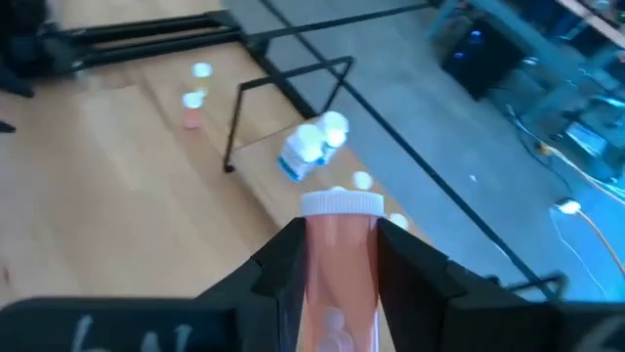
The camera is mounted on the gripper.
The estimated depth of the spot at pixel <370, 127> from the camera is 173.4cm.
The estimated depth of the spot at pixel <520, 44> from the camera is 193.5cm.
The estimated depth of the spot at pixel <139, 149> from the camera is 47.7cm.
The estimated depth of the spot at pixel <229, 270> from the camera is 42.2cm.
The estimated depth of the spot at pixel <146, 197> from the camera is 44.1cm.
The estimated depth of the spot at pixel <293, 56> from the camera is 189.1cm.
